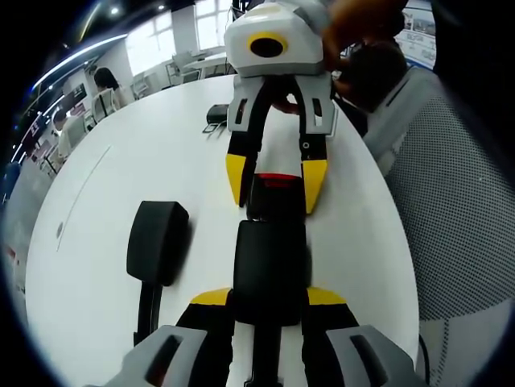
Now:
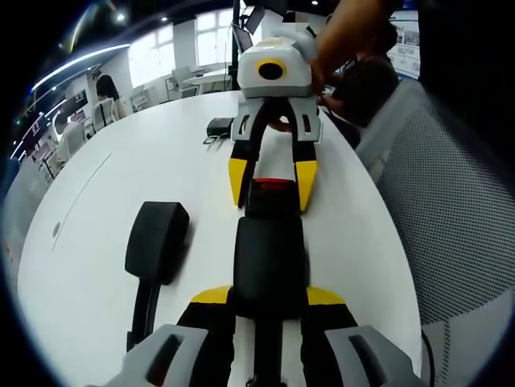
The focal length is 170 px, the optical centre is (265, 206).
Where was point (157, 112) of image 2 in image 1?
[157, 100]
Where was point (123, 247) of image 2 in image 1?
[124, 249]
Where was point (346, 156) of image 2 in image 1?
[354, 145]
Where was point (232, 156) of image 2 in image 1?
[230, 151]
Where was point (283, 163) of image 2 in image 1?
[287, 153]
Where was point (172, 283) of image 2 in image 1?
[173, 285]
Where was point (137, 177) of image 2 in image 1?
[136, 172]
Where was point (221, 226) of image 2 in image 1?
[221, 224]
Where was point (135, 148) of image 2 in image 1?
[134, 140]
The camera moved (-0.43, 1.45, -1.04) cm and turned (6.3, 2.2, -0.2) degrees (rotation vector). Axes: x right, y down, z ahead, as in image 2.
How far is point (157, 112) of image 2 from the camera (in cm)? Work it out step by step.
Same point in image 1: (157, 100)
Lens distortion: too large to triangulate
Depth ≈ 46.8 cm
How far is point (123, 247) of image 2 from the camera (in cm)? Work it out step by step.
Same point in image 1: (124, 249)
Lens distortion: too large to triangulate
Depth ≈ 13.6 cm
